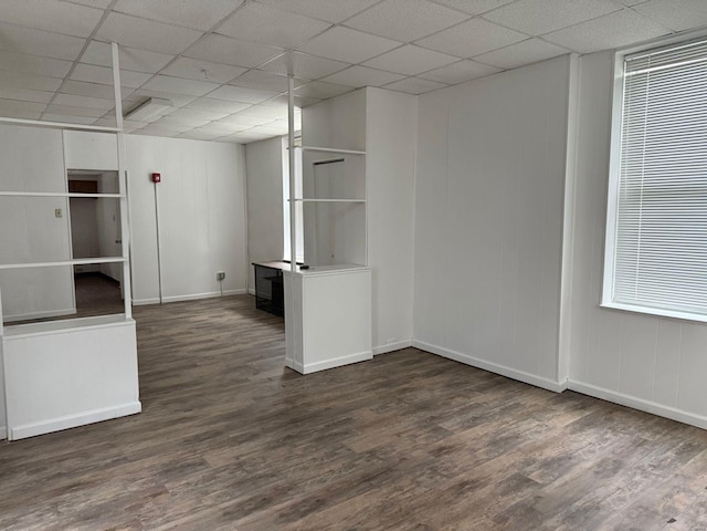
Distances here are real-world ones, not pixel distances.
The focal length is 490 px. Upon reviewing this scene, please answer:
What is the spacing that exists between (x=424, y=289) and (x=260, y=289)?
10.7ft

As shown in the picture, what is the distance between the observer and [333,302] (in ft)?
15.5

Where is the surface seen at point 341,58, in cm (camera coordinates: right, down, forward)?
(-9, -167, 392)

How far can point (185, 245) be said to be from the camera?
8258mm

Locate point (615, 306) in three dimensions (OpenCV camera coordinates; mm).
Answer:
(2046, 323, 3797)

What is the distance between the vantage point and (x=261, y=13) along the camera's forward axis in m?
3.04

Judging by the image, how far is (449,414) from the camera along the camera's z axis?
12.0 ft

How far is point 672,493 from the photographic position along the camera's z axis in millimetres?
2629

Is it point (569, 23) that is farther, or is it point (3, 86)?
point (3, 86)

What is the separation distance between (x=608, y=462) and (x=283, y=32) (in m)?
3.48

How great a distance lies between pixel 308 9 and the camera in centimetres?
298

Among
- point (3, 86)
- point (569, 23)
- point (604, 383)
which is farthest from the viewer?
point (3, 86)

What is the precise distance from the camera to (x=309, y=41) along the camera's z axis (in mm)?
3547

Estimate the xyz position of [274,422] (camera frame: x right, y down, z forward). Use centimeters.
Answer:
(-58, 114, 355)

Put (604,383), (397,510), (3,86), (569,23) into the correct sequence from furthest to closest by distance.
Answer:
(3,86), (604,383), (569,23), (397,510)

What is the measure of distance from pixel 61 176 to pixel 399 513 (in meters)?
6.70

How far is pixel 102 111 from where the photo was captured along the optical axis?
586 cm

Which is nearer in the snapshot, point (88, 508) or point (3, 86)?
point (88, 508)

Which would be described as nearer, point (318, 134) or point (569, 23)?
point (569, 23)

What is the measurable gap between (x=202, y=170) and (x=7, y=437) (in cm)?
580

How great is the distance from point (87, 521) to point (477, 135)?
4.12m

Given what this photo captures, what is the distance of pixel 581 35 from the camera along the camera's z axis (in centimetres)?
339

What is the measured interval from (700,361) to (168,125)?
21.8ft
